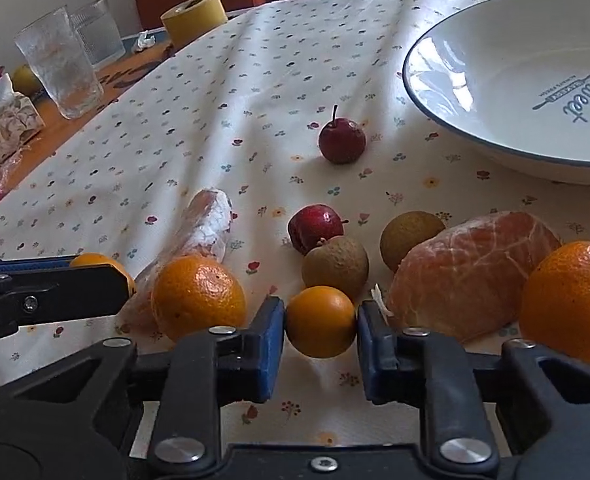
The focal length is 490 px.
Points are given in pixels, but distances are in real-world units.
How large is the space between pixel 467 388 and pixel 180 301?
0.135 m

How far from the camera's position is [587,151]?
0.655 feet

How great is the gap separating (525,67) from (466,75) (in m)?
0.042

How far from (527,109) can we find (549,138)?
0.030m

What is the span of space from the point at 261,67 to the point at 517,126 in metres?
0.255

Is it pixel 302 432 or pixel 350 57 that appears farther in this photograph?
pixel 350 57

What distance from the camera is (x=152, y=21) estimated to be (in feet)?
4.061

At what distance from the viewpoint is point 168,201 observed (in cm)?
29.9

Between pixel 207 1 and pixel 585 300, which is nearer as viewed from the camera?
pixel 585 300

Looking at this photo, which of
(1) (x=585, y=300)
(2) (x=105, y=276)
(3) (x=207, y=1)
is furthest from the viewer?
(3) (x=207, y=1)

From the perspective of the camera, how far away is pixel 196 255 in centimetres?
20.5

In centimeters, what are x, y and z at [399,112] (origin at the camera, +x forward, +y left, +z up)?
(28.5, -6.3, 7.7)

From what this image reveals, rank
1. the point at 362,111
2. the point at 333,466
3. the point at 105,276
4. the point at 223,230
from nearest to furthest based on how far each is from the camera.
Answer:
the point at 333,466 < the point at 105,276 < the point at 223,230 < the point at 362,111

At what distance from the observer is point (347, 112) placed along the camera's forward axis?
1.008 ft

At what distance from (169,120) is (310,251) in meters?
0.257

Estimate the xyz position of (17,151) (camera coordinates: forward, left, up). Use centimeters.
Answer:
(48.7, 32.0, 9.3)

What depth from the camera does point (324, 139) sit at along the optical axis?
26.6 cm

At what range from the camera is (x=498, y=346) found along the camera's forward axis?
0.521 feet

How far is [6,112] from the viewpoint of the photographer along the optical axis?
514 millimetres

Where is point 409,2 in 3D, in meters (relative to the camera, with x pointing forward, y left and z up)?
(0.404, -0.105, 0.218)

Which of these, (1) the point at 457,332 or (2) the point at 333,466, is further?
(1) the point at 457,332

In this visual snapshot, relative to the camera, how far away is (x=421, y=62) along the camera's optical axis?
257mm

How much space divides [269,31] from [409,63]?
0.966 feet
